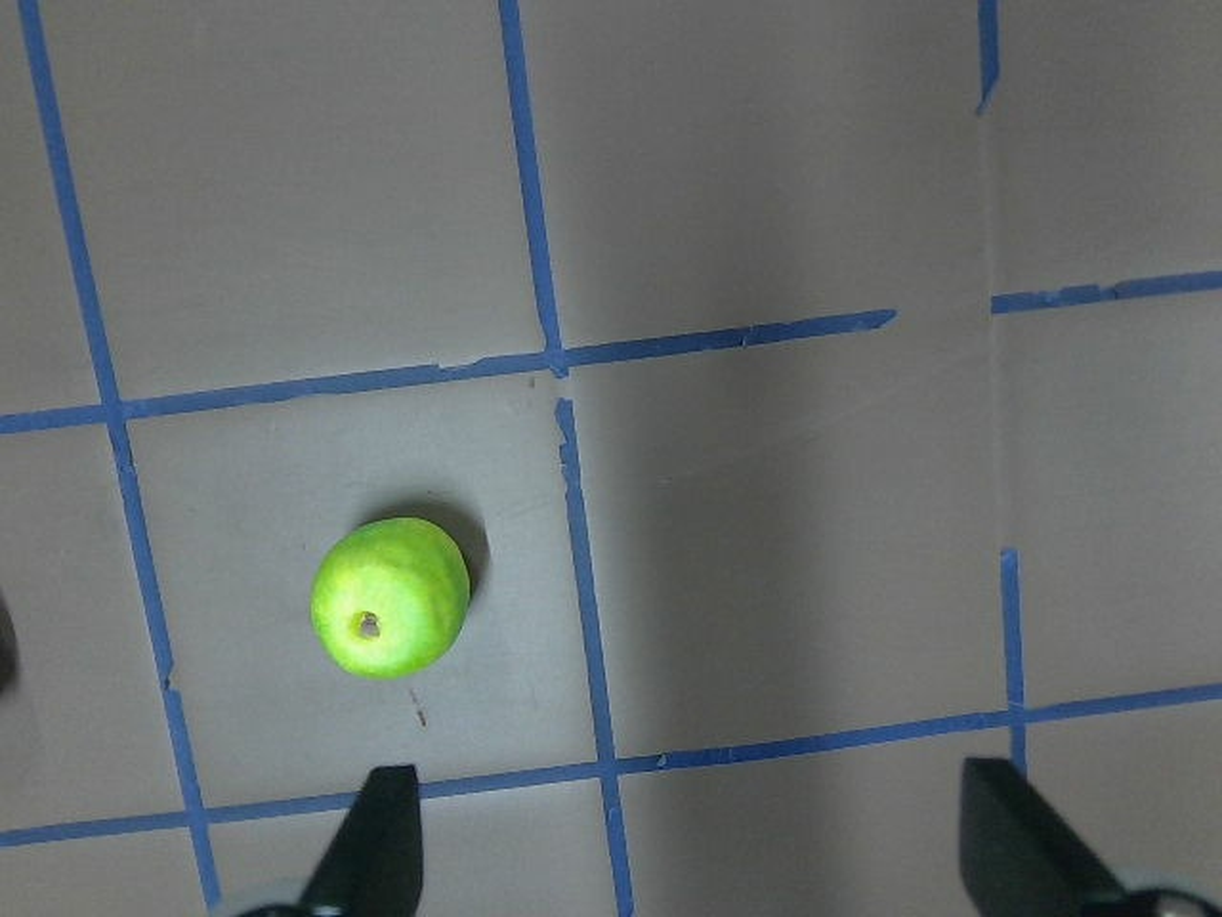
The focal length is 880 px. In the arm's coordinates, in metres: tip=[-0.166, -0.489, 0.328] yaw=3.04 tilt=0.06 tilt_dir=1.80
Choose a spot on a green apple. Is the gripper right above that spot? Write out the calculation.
Green apple: at (392, 587)
Going straight down, the gripper lands at: (628, 471)
Error right in the image: about -0.117 m
Error up in the image: about -0.045 m
Image right, in the arm's axes = (cos(yaw), sin(yaw)) = (cos(3.04), sin(3.04)) = (-0.995, 0.101)
Image up, in the arm's axes = (-sin(yaw), cos(yaw)) = (-0.101, -0.995)
Move = error right * image right + error up * image up = -0.117 * (-0.995, 0.101) + (-0.045) * (-0.101, -0.995) = (0.121, 0.033) m
New position = tip + move = (-0.166, -0.489) + (0.121, 0.033) = (-0.045, -0.456) m
Distance to move = sqrt(0.121^2 + 0.033^2) = 0.125 m
Lined up (within 0.02 m)? 0.125 >= 0.02, so no
